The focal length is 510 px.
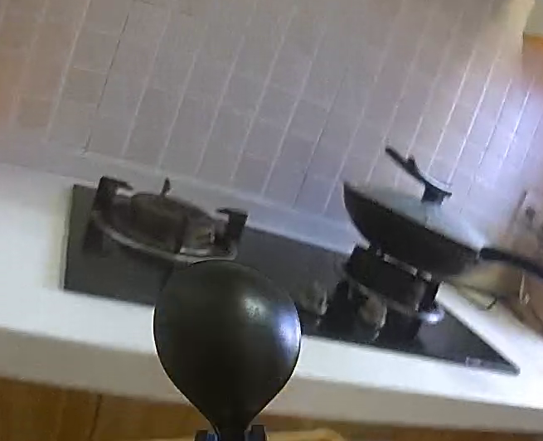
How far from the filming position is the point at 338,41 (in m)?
1.030

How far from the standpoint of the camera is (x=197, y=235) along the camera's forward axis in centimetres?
72.7

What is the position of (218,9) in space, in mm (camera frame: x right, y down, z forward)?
(-94, -415, 930)

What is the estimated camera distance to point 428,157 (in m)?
1.195

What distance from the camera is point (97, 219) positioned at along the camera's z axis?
689 millimetres

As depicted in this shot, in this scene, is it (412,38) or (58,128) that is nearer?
(58,128)

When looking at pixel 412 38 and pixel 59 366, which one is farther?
pixel 412 38

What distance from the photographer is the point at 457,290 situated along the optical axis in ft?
3.962

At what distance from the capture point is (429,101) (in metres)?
1.149

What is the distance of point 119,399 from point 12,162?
0.630 meters

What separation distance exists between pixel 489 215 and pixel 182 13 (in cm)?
93.9

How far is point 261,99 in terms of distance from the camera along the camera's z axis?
101.9cm

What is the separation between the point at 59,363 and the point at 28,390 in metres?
0.047

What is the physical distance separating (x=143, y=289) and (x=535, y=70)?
1202 millimetres

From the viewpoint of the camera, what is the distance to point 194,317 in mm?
122

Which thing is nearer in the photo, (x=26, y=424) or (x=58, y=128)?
(x=26, y=424)

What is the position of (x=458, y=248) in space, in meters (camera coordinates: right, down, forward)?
(0.295, 0.035, 0.770)

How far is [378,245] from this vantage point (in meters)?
0.868

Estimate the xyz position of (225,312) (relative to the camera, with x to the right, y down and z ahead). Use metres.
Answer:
(-0.011, 0.022, 0.121)

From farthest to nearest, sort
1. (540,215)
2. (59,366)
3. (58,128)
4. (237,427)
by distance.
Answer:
(540,215) → (58,128) → (59,366) → (237,427)

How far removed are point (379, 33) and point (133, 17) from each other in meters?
0.513

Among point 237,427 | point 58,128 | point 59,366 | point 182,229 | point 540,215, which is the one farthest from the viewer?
point 540,215

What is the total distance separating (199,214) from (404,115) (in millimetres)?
604
